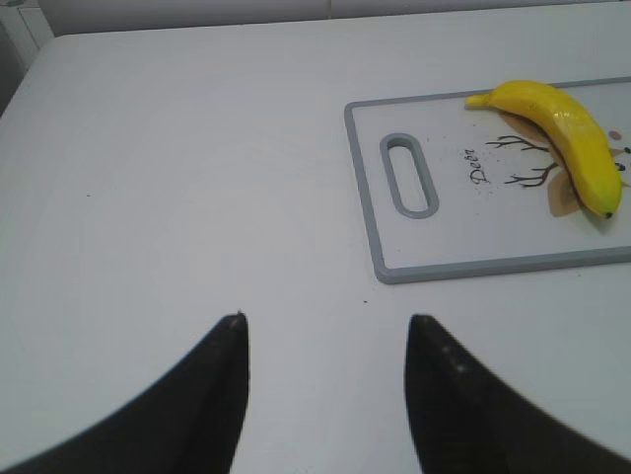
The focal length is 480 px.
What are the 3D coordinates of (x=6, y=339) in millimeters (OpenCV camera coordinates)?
(-237, 88, 371)

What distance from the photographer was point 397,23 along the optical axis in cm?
63.2

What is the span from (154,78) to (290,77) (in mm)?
163

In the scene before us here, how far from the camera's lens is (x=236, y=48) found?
61.2cm

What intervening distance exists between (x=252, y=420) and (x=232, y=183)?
223 millimetres

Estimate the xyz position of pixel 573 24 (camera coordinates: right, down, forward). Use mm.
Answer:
(319, -248, 611)

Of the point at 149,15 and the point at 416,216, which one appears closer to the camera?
the point at 416,216

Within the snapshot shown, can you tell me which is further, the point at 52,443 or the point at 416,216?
the point at 416,216

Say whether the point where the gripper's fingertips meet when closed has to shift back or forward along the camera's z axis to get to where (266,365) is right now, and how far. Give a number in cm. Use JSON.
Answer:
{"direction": "forward", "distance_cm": 22.9}

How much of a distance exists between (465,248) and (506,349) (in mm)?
86

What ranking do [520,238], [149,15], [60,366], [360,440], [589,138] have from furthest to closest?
[149,15] → [589,138] → [520,238] → [60,366] → [360,440]

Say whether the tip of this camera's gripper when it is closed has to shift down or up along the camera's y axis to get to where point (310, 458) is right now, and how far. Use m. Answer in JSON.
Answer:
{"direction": "down", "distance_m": 0.117}

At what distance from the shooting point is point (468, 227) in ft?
1.35

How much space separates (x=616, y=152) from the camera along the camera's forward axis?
1.511 feet

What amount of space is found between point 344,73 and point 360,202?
0.659 feet

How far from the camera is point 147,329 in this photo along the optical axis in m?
0.37

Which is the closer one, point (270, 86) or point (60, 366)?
point (60, 366)

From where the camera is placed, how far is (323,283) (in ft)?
1.28

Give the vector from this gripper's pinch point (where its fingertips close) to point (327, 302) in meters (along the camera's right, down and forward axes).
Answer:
(0.005, 0.030, 0.259)

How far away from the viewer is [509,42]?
592 millimetres

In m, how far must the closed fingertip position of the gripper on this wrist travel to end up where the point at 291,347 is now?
0.24

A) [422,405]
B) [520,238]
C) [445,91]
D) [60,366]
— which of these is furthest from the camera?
[445,91]

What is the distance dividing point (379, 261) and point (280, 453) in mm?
160

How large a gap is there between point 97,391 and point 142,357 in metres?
0.04

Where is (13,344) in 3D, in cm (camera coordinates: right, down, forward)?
(-23.0, 9.1, 36.8)

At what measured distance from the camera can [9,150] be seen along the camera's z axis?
50.8 cm

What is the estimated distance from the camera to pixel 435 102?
0.52m
